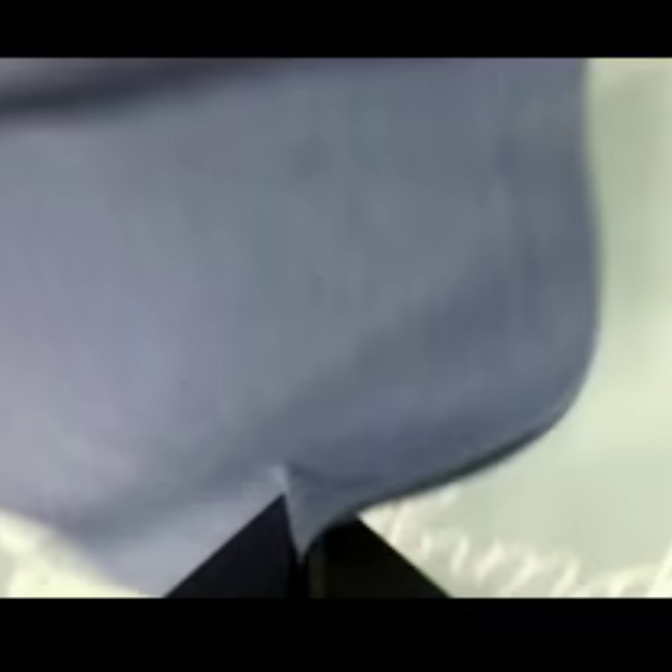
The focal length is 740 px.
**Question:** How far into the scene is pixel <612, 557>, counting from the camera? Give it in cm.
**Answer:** 19.9 centimeters

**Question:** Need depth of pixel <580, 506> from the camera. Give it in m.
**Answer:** 0.196 meters

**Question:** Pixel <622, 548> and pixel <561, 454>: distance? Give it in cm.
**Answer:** 3.1 centimeters

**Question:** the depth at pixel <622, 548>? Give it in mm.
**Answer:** 196 millimeters

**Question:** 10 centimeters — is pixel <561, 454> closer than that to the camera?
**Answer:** no

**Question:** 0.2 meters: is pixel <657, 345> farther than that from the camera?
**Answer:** no

